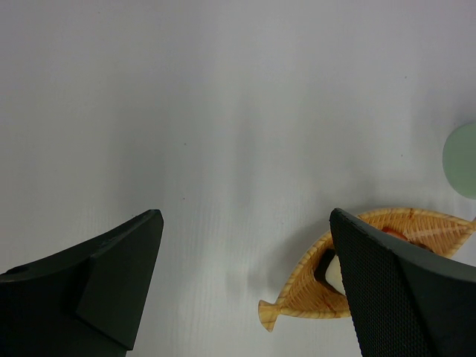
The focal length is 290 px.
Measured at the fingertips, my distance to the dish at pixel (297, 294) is 8 in.
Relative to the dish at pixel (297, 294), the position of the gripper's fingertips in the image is higher.
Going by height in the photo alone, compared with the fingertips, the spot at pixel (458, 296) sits lower.
